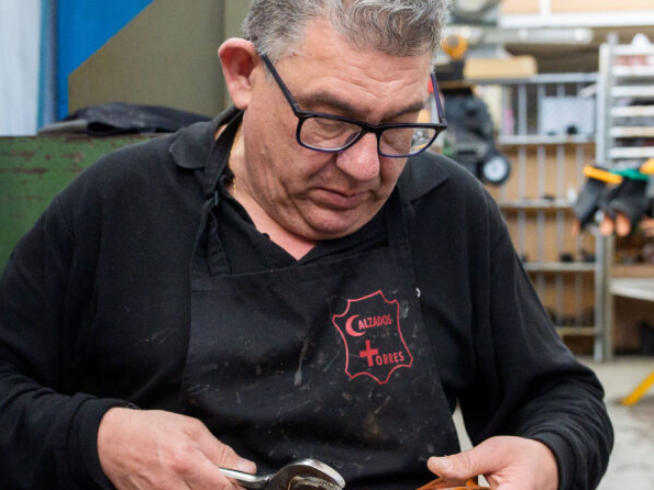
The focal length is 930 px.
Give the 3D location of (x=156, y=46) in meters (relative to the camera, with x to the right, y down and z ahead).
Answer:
(-0.43, -0.50, 2.41)

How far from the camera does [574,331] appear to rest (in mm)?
6955

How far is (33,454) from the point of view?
3.65 feet

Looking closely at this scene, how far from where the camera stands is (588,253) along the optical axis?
7.07m

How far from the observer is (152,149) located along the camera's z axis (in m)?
1.32

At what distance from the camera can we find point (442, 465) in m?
1.01

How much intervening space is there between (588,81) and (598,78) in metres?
0.79

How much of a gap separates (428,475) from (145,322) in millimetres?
417

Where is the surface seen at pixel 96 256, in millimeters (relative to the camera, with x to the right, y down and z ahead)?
(-303, 16, 1258)

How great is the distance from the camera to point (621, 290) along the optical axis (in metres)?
6.81

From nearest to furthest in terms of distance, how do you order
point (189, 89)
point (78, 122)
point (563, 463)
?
point (563, 463), point (78, 122), point (189, 89)

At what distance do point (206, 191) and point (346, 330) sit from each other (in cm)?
27

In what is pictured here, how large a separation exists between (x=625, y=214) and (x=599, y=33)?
333 centimetres

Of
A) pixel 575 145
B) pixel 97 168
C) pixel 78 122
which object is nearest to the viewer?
pixel 97 168

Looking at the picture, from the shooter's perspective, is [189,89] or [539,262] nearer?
[189,89]

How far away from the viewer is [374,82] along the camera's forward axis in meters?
1.11

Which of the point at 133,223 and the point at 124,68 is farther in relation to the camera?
the point at 124,68

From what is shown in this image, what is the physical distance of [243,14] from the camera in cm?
220

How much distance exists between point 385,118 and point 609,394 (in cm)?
483

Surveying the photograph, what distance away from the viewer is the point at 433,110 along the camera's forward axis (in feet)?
4.40

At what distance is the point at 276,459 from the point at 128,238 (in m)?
0.35

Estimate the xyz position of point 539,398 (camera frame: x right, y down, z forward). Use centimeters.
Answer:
(29, 21, 126)
